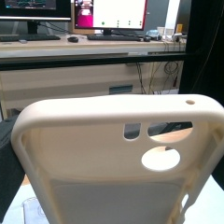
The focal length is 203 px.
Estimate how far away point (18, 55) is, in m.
1.231
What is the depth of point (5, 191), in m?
0.071
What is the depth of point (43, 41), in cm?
145.0
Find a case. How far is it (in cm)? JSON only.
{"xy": [121, 154], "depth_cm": 8.1}
